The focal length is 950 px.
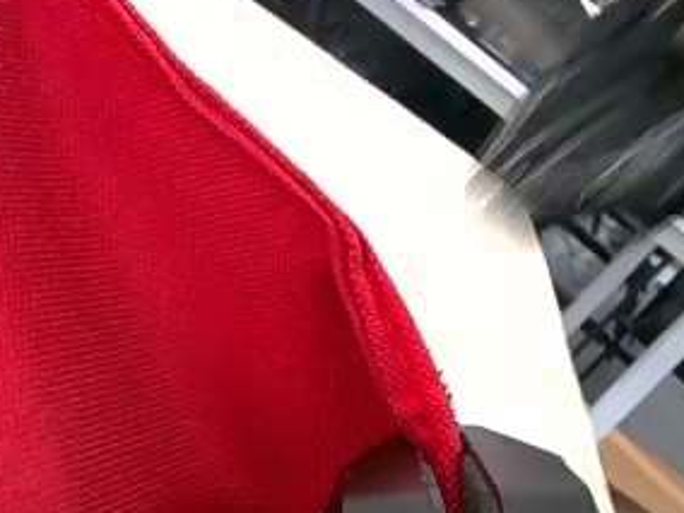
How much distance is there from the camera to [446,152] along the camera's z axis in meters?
0.559

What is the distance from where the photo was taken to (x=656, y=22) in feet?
0.650

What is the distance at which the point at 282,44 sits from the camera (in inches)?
22.53

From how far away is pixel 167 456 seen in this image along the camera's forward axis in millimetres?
112

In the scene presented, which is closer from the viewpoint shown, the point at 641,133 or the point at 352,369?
the point at 352,369

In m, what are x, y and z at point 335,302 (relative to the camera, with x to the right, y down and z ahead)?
(-0.001, 0.005, 0.100)

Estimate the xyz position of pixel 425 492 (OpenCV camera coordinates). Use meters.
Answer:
(0.007, 0.019, 0.074)

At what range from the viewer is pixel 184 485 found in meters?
0.110

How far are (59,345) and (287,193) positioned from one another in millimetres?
36

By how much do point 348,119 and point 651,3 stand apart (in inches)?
12.20

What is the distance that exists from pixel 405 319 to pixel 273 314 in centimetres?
2.2

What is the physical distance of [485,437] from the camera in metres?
0.086

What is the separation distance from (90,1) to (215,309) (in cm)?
5.1

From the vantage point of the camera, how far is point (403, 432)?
0.276 feet

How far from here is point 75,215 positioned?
126mm

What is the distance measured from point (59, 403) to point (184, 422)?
15 millimetres

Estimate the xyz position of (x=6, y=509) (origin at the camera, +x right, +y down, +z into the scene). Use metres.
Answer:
(-0.037, 0.028, 0.102)

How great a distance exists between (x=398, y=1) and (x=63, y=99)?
1.089m

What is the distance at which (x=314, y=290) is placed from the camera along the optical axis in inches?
4.07
